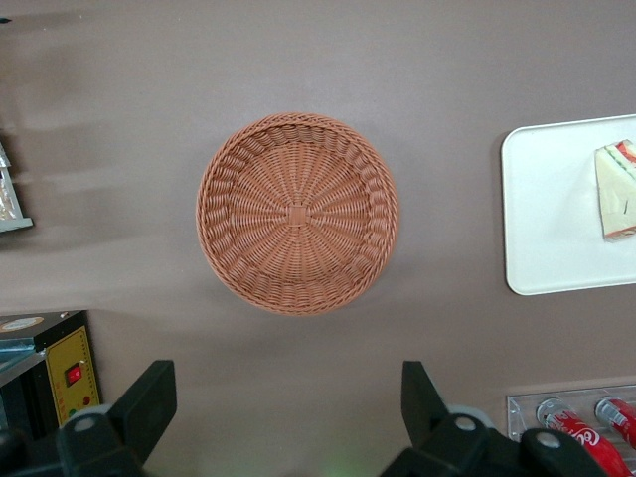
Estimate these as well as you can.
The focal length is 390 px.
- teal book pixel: No teal book in view.
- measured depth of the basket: 594 millimetres.
